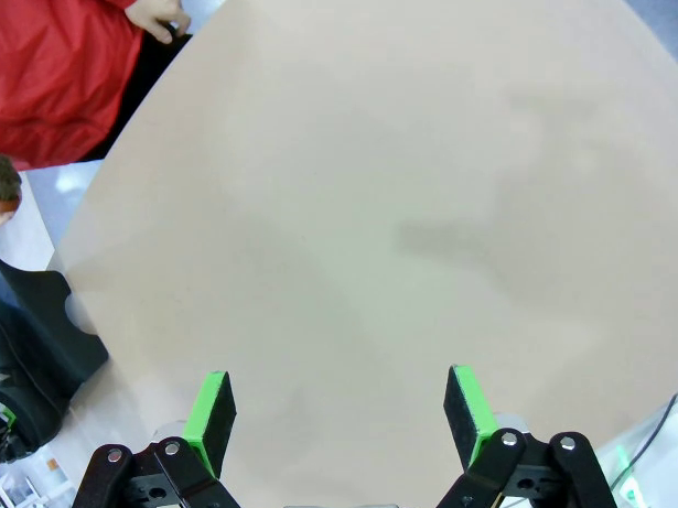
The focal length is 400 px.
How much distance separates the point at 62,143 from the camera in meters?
0.576

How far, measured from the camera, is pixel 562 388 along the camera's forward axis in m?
0.303

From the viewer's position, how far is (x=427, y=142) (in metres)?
0.319

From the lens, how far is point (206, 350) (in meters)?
0.430

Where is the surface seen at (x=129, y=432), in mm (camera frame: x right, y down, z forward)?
(-324, 275, 516)

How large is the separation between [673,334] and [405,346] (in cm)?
25.5

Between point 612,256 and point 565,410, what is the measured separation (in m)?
0.145

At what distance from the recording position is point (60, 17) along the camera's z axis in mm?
394

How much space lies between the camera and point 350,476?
38.9 cm

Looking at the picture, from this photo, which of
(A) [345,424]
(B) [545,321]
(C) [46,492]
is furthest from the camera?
(C) [46,492]

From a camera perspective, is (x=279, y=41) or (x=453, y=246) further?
(x=279, y=41)

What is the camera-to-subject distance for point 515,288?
1.017 feet

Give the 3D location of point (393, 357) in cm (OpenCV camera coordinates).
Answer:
(5.0, 9.5, 35.5)

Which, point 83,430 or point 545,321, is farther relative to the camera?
point 83,430

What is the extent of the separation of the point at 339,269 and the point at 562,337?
20.9 centimetres

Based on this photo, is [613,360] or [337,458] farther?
[337,458]

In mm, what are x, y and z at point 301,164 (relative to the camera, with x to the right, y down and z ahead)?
(-34, -82, 360)

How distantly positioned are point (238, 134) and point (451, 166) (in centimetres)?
20.8

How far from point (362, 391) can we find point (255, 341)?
123 mm

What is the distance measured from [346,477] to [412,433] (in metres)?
0.100

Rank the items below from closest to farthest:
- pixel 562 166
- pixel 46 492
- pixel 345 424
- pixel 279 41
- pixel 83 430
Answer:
pixel 562 166
pixel 279 41
pixel 345 424
pixel 83 430
pixel 46 492

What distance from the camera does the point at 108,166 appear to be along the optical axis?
451 mm

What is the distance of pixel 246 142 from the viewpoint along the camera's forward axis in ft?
1.238
